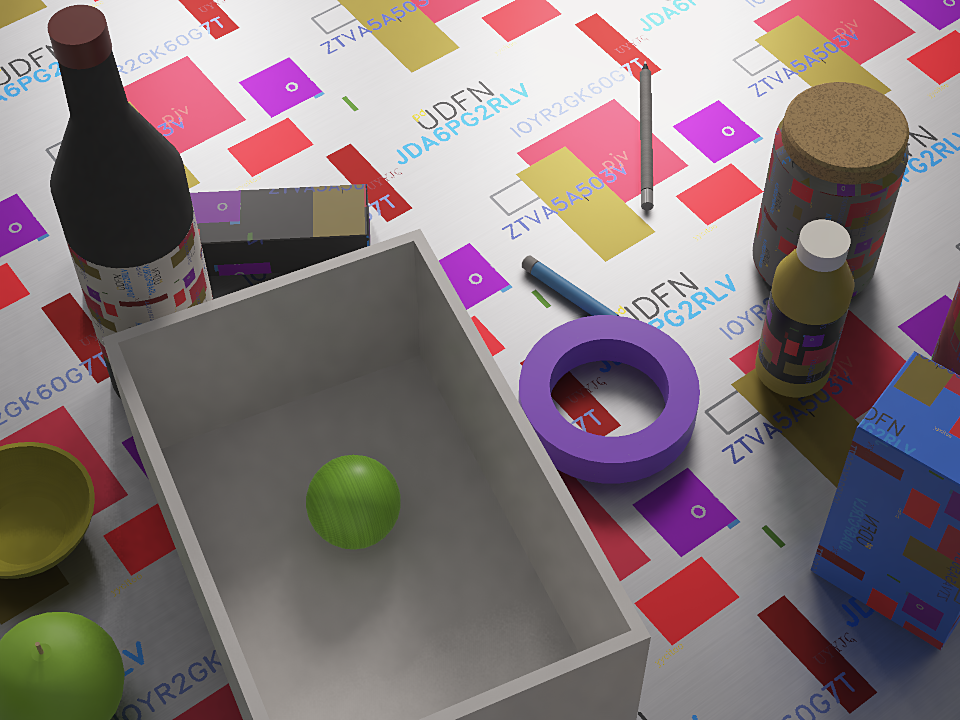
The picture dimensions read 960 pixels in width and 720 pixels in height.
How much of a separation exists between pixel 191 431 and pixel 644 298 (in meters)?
0.32

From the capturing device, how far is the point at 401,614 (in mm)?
982

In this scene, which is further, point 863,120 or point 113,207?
point 863,120

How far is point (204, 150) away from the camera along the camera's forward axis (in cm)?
120.7

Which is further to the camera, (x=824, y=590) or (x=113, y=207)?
(x=824, y=590)

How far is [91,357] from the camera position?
109.8 centimetres

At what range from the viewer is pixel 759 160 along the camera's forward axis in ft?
3.94

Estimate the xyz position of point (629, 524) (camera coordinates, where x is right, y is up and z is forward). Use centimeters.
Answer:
(9.2, -10.1, 102.1)

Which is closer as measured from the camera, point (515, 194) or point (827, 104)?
point (827, 104)

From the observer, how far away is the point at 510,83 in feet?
4.09

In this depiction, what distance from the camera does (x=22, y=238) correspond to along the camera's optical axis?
3.801 feet

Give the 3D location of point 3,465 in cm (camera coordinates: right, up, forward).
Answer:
(-29.4, -6.5, 102.3)

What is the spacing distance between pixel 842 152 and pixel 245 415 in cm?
41.0

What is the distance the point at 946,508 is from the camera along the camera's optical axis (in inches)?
34.37

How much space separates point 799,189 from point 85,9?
1.476 ft

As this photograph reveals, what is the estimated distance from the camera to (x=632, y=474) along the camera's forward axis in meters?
1.03

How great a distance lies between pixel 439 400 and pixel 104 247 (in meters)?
0.25
